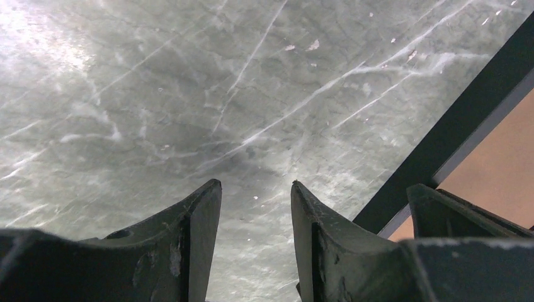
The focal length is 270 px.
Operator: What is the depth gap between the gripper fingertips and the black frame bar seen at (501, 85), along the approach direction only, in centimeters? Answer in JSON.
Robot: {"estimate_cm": 6.9}
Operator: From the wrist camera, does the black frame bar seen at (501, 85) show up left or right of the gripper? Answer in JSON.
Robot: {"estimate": "right"}
